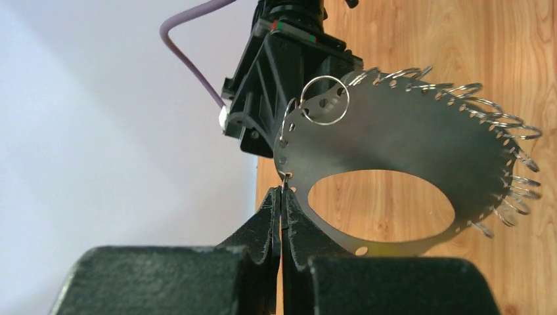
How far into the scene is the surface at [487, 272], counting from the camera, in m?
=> 0.309
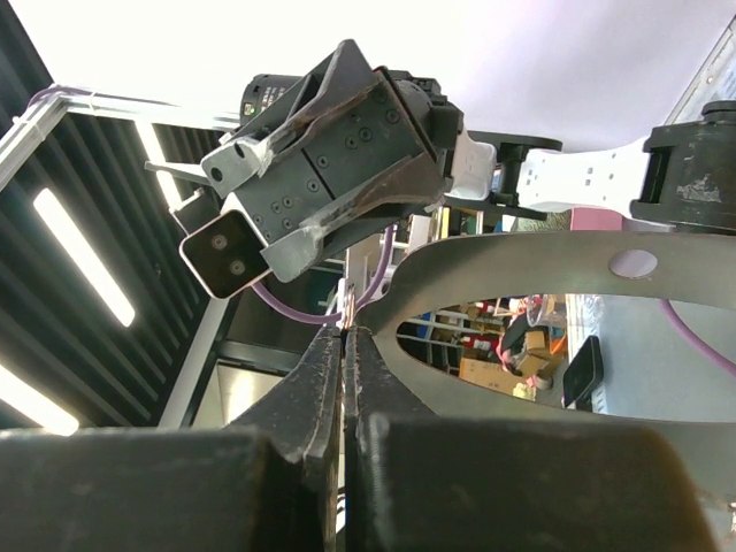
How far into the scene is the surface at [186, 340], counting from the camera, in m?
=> 4.114
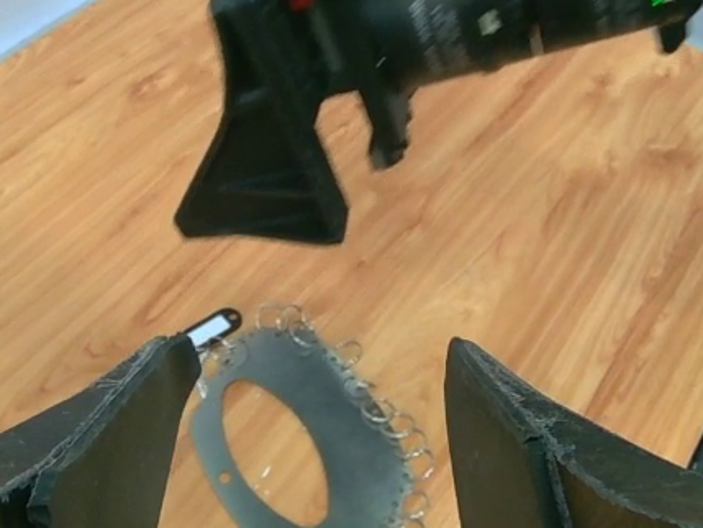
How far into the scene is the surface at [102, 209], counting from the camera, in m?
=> 0.584
